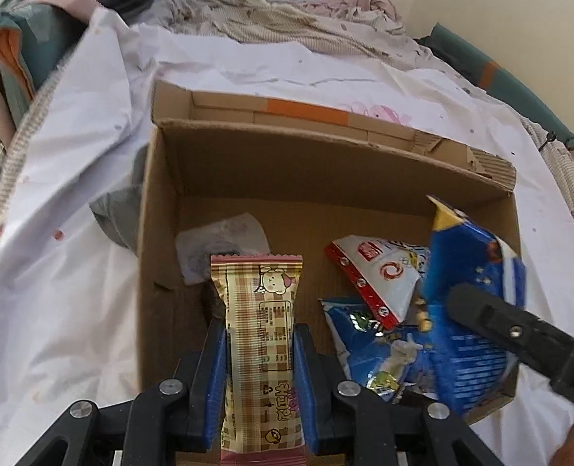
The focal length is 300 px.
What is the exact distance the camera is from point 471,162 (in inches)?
10.38

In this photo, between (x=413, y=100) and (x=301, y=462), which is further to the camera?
(x=413, y=100)

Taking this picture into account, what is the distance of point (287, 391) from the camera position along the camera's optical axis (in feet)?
0.34

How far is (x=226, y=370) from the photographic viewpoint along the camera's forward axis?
0.334 feet

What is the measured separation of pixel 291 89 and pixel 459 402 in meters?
0.53

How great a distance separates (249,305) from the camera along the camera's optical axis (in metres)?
0.11

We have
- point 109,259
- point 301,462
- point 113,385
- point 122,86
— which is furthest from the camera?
point 122,86

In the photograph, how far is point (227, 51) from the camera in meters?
0.58

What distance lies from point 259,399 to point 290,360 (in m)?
0.02

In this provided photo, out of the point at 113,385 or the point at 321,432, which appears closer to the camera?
the point at 321,432

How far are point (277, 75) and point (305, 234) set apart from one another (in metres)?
0.45

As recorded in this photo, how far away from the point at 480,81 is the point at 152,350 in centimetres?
146.3

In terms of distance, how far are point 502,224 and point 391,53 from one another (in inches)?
31.11

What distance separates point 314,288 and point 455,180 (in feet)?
0.47

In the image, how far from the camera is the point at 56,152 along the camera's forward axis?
272mm

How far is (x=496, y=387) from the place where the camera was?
0.335 ft

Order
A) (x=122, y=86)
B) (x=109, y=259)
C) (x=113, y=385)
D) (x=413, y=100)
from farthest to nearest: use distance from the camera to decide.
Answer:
(x=413, y=100) → (x=122, y=86) → (x=109, y=259) → (x=113, y=385)

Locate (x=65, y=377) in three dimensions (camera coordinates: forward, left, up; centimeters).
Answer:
(17.1, 17.7, -11.5)

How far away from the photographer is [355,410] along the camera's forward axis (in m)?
0.07

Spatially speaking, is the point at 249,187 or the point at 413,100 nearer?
the point at 249,187

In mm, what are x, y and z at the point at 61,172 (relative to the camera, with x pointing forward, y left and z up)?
(262, 249, 74)

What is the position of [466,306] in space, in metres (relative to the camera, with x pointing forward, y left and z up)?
(0.114, -0.081, -0.031)

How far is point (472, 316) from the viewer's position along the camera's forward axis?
4.38 inches
